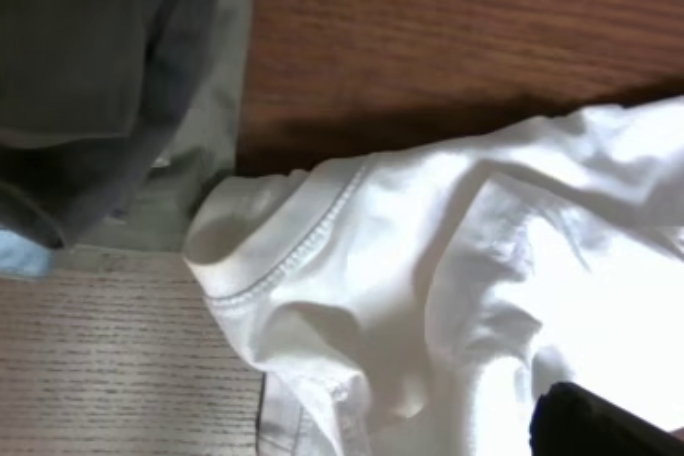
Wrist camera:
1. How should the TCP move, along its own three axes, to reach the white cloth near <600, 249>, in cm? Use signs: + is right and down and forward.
[11.7, 3.2, 10.8]
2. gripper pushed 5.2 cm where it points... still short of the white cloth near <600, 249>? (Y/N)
Y
